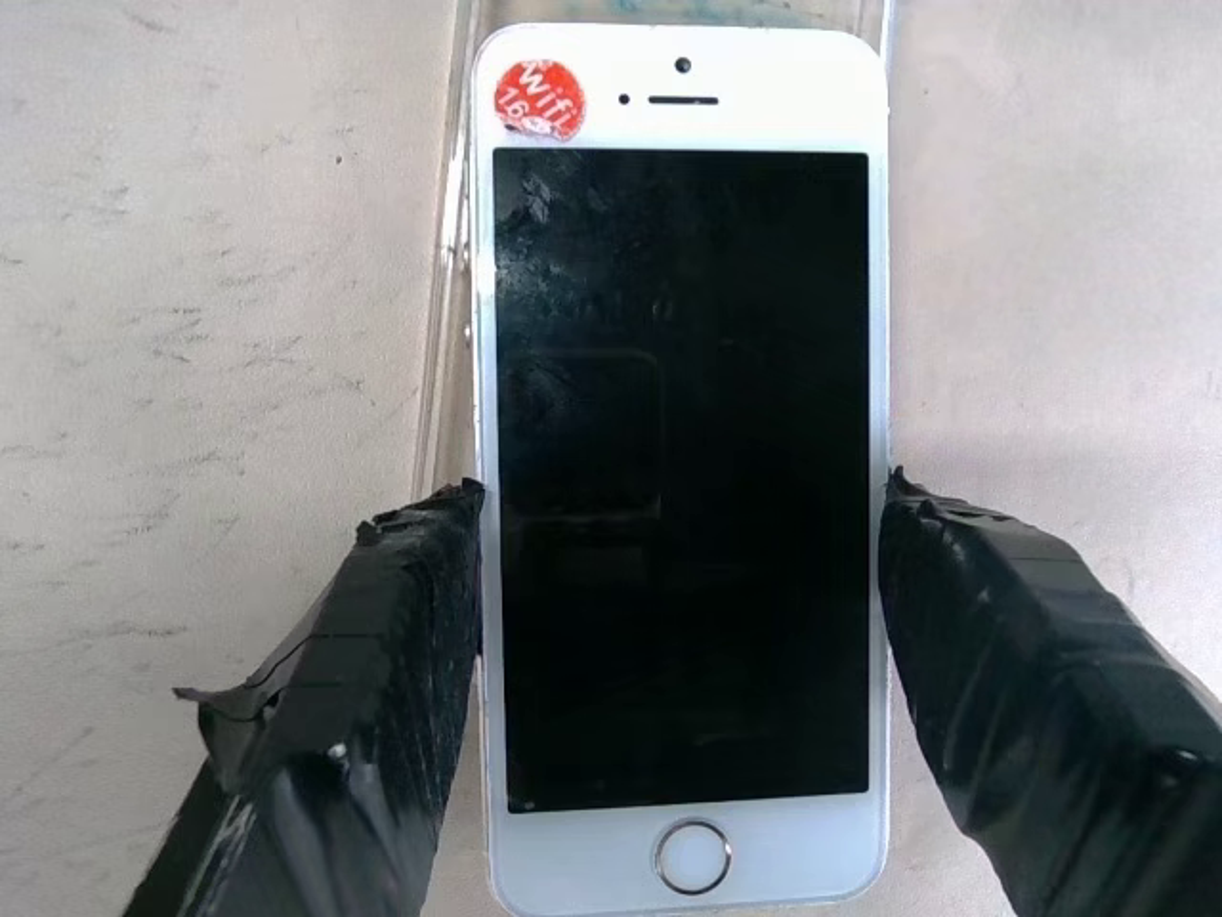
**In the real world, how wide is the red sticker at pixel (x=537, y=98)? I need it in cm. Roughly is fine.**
1

